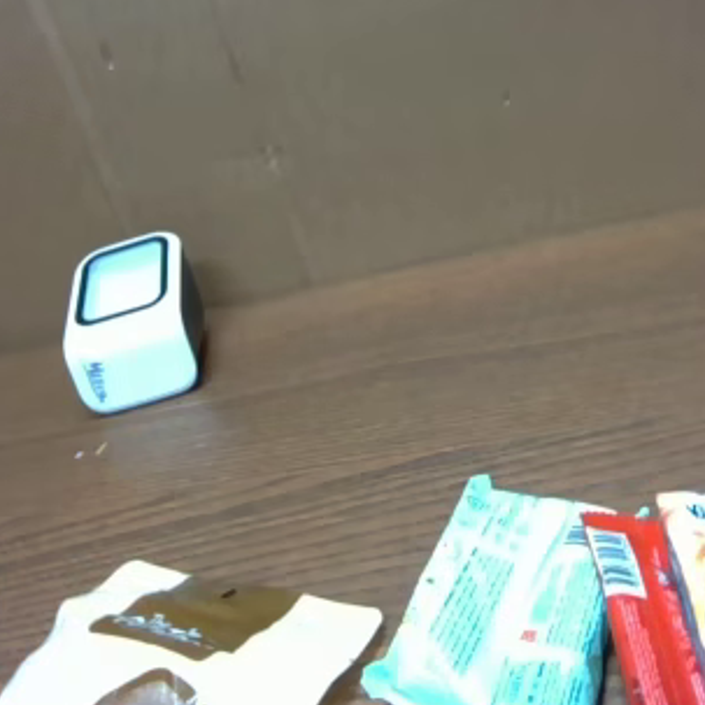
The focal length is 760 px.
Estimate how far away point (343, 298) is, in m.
0.622
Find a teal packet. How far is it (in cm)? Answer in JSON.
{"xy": [503, 631], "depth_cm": 27.1}
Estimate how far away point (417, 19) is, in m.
0.550
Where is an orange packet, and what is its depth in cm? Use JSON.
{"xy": [643, 550], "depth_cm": 28.9}
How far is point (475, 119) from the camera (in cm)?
57.9
